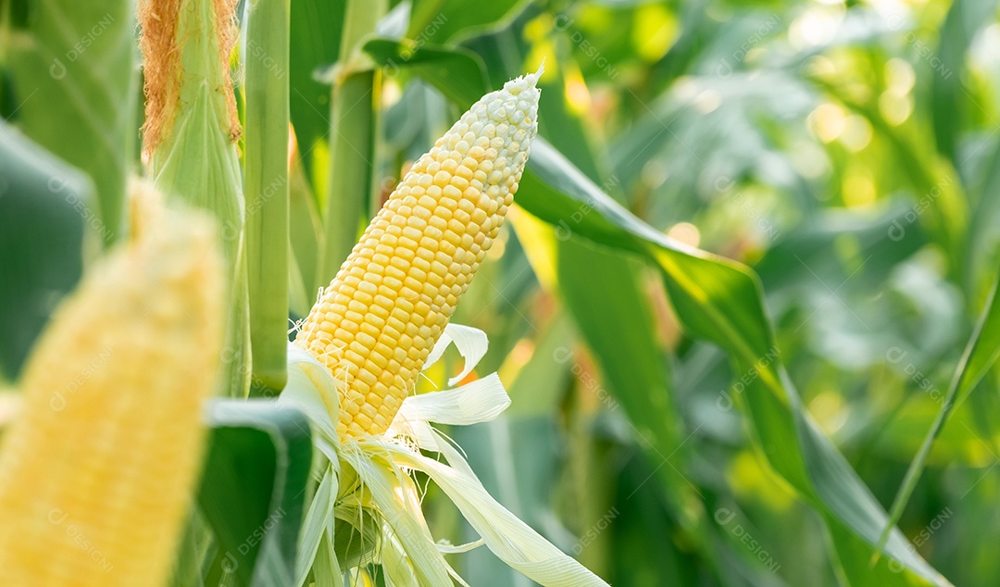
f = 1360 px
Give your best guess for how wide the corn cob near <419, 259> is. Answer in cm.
Approx. 4.9 centimetres
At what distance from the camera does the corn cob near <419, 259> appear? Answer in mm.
Approx. 569 millimetres
